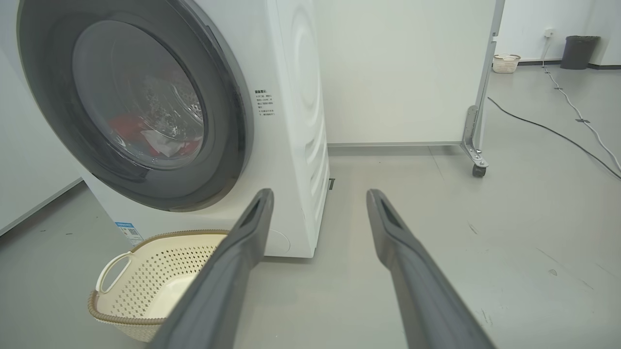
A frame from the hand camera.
Depth estimate for the spot at pixel x=400, y=36, please.
75.1 centimeters
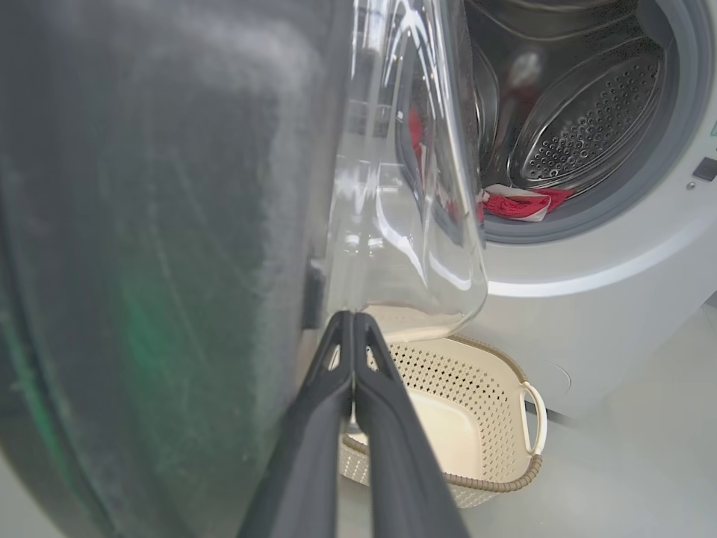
Depth estimate for the spot at pixel x=627, y=479, please.
55.6 centimeters
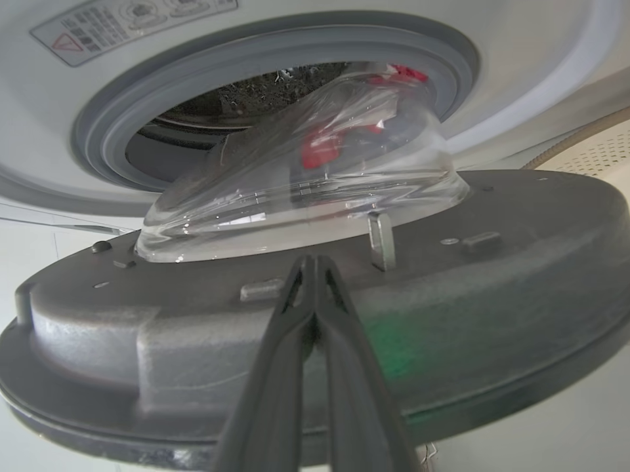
Depth estimate for the spot at pixel x=588, y=403, please.
45.1 centimeters
